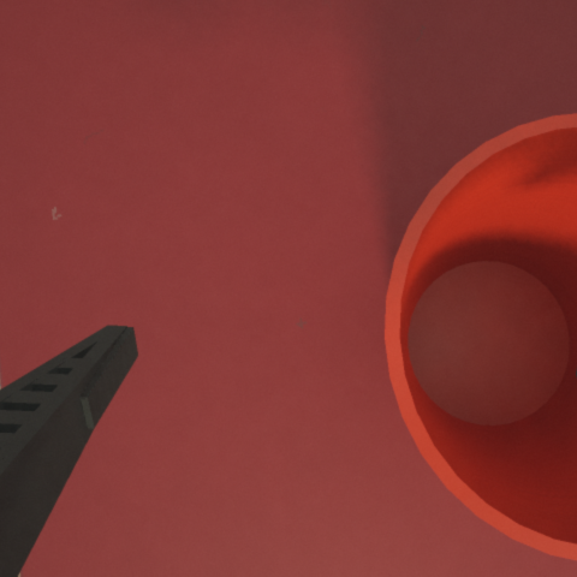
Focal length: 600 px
Image vertical correction to aim the gripper at pixel (111, 10)	Up
remaining TCP advance to the cup	0.09 m
the cup left-right relation to gripper	Right
camera-to-pixel (111, 10) distance	0.22 m
